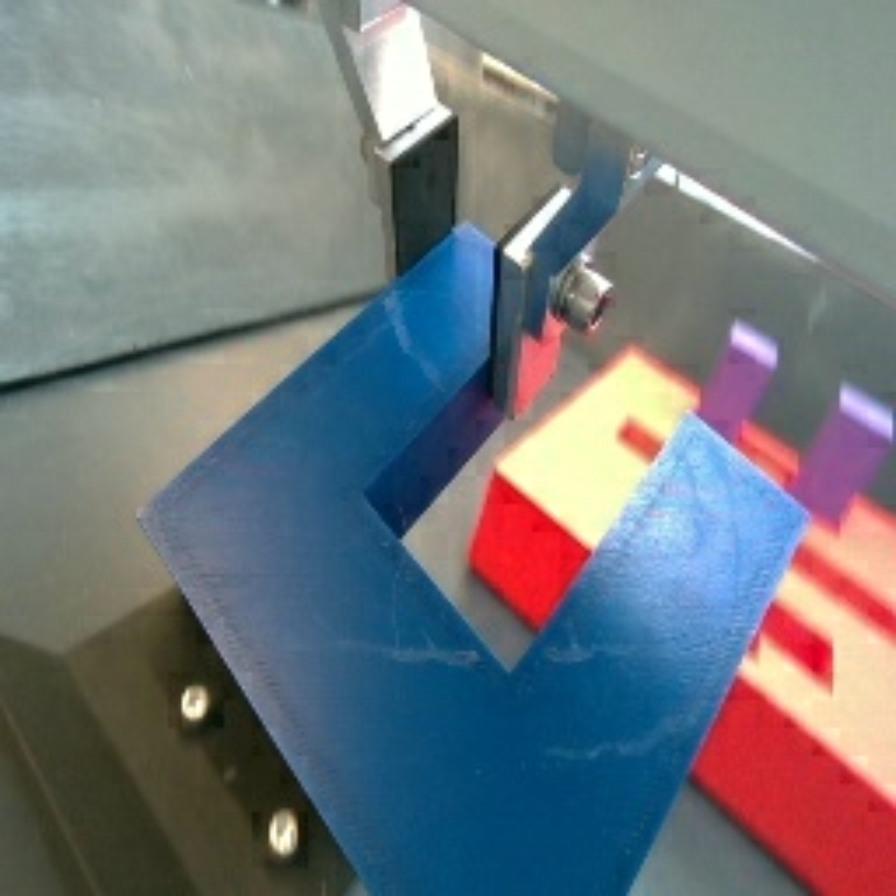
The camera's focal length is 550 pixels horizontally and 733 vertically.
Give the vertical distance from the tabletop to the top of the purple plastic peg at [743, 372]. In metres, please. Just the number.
0.115
